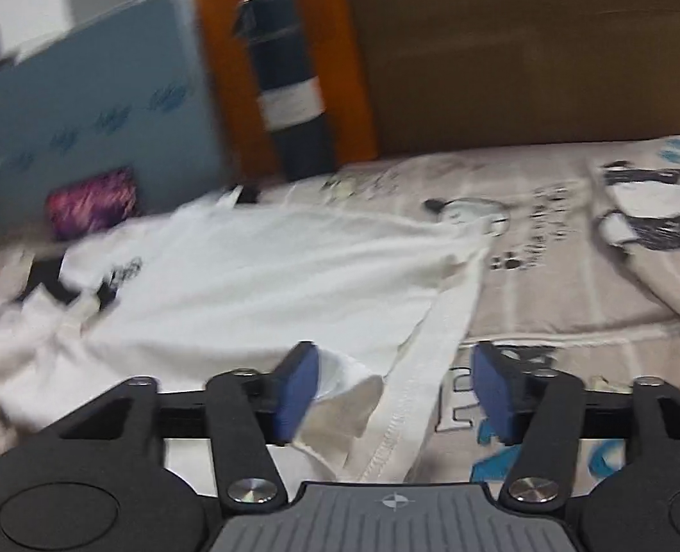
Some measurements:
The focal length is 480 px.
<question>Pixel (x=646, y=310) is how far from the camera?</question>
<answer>20.5 cm</answer>
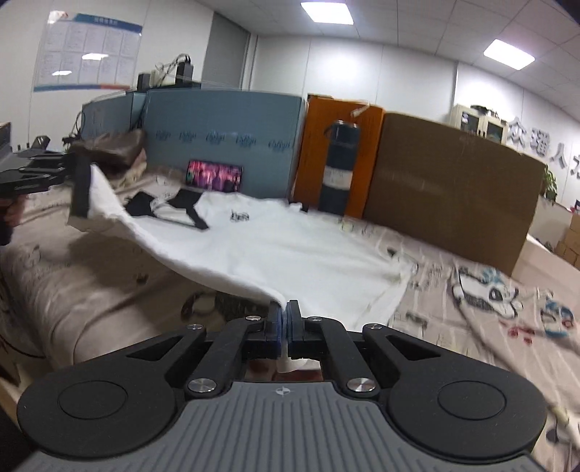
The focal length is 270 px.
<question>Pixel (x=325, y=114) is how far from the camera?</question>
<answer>62.5 cm</answer>
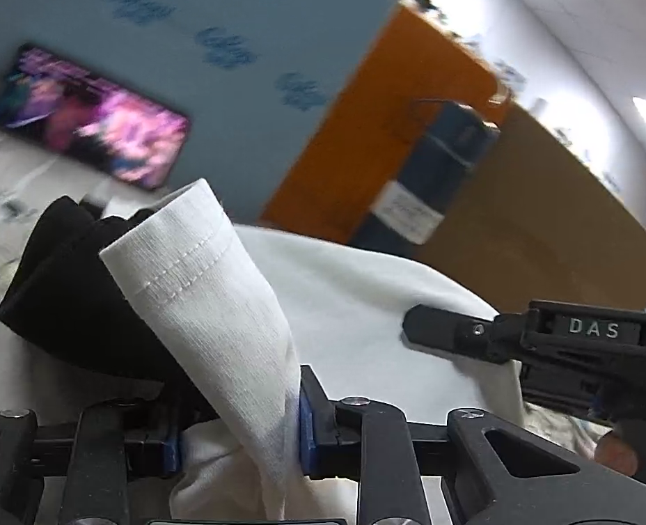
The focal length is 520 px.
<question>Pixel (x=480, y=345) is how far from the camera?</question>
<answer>20.1 cm</answer>
